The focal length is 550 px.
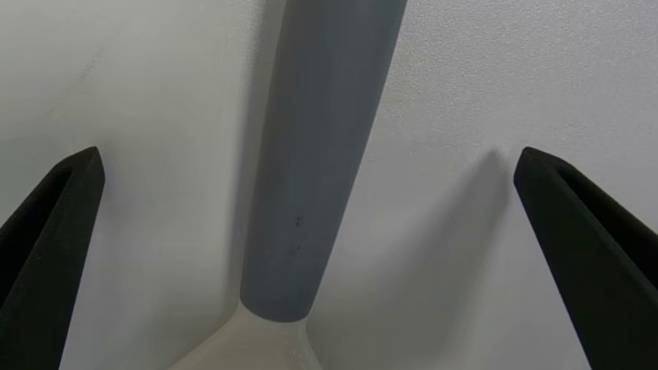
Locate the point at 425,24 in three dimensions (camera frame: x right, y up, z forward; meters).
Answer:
(0.022, 0.037, 0.128)

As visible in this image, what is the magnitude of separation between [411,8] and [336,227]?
52 millimetres

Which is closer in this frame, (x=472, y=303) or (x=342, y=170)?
(x=342, y=170)

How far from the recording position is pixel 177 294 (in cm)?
14.0

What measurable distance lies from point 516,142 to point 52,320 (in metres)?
0.110

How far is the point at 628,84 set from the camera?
13.8 centimetres

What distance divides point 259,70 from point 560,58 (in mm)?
71

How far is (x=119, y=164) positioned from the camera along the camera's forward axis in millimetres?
129

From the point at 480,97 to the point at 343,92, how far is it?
1.65 inches

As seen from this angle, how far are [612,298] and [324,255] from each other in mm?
57

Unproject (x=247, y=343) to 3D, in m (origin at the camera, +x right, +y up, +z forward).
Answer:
(-0.020, -0.038, 0.130)

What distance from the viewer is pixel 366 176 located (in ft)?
0.450

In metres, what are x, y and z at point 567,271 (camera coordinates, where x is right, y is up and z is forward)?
(0.044, -0.016, 0.105)

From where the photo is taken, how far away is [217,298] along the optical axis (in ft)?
0.464

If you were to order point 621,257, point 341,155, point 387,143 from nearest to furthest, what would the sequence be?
point 621,257 < point 341,155 < point 387,143

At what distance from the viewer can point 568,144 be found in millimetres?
141

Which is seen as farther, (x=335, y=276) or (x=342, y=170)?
(x=335, y=276)

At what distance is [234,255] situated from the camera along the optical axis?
13.9cm

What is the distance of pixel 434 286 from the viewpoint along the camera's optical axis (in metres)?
0.148

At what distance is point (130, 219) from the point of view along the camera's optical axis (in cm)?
13.3

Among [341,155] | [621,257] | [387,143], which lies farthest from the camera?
[387,143]

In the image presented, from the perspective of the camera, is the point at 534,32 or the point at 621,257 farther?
the point at 534,32
